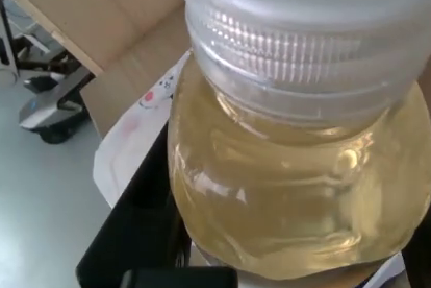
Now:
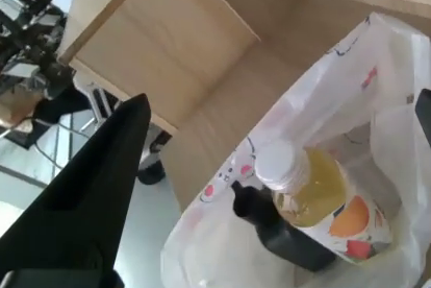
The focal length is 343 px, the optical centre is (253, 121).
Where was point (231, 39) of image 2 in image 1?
out of view
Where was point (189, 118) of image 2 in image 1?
[117, 60]
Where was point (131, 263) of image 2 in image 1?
[24, 224]
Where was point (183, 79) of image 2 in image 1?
[116, 18]
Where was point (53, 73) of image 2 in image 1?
out of view
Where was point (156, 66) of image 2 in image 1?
out of view
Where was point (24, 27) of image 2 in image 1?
out of view
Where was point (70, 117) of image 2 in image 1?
out of view
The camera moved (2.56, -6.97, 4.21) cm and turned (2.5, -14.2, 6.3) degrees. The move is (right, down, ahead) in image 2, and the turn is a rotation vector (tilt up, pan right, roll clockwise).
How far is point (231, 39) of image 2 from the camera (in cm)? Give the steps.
Match in image 1: out of view, so can't triangulate
Estimated depth ~ 70.9 cm
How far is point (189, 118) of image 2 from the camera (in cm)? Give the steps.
Match in image 1: (117, 60)
Lens distortion: small
With the camera's turn undone = (117, 60) rotated by (-2.5, 14.2, -6.3) degrees = (204, 88)
Disparity in y = 88 - 118 = -30 px
Pixels from centre = 88 - 121 = -33 px
Depth = (focal length * move down - pixels from centre * move ahead) / disparity = (343 * (-6.97) - (-33) * 4.21) / (-30) = (-2390.71 - (-138.93)) / (-30) = -2251.78 / (-30) = 75.1 cm
